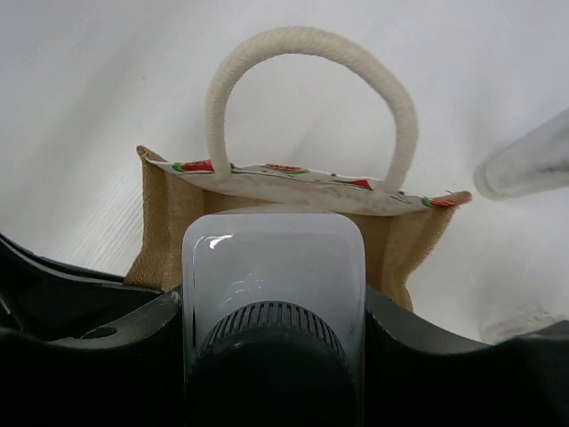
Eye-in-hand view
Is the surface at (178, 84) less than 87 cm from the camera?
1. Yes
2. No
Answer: 1.
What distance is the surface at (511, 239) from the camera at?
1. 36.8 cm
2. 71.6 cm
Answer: 1.
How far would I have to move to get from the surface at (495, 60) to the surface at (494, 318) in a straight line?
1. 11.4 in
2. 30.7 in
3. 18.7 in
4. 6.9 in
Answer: 1.
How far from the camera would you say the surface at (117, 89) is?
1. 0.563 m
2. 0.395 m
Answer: 2.
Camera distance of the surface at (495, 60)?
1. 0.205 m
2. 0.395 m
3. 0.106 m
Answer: 2.
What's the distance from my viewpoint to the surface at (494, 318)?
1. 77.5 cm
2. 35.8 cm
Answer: 2.
